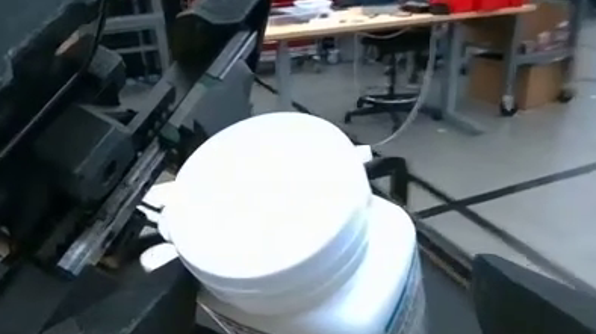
> Is the 6 cm finger gap wide enough to fit the white cap at (265, 222)?
Options: No | Yes
Yes
> Could you work out how the white bottle at (295, 247) must move to reach the white cap at (265, 222), in terms of the camera's left/right, up/down and forward/back?
0.6 cm left, 0.4 cm up, 0.4 cm forward
